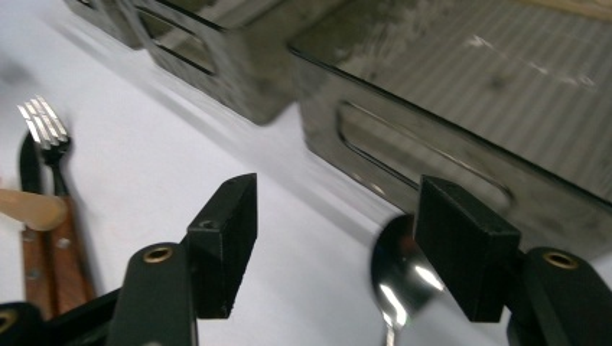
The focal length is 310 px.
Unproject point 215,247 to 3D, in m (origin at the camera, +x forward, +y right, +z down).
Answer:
(0.069, -0.020, 0.016)

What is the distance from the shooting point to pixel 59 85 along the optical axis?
0.290 m

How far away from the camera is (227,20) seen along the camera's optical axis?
316 millimetres

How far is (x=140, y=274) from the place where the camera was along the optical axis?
0.195 feet

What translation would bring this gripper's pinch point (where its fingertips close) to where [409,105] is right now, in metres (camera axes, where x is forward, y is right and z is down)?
(0.006, 0.030, -0.032)

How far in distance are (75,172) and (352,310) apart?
21.4 centimetres

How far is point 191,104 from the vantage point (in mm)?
250

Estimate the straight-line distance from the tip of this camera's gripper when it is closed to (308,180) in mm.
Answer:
84

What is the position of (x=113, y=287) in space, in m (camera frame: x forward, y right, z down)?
(0.173, -0.107, 0.064)

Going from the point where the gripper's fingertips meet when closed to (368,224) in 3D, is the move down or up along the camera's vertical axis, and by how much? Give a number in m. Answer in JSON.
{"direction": "down", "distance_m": 0.022}

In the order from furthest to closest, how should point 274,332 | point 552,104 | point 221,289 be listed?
point 552,104 → point 274,332 → point 221,289

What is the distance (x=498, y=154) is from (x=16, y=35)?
0.489m

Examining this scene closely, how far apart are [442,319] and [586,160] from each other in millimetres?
131

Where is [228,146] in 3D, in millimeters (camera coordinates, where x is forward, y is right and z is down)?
(220, -54, -19)

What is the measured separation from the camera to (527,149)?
19.1 cm

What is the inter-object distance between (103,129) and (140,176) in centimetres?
6.9

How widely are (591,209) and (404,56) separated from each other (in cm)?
18.8

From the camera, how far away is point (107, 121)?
0.825 feet

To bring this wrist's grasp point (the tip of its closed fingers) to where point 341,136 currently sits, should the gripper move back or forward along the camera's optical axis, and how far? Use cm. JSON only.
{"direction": "forward", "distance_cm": 5.5}

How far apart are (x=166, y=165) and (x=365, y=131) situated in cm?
13.9

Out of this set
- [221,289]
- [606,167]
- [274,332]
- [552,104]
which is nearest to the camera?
[221,289]

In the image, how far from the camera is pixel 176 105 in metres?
0.251

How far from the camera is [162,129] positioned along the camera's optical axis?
0.239m

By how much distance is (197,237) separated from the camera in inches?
2.70

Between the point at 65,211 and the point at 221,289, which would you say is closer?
the point at 221,289

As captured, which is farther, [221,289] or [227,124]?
[227,124]
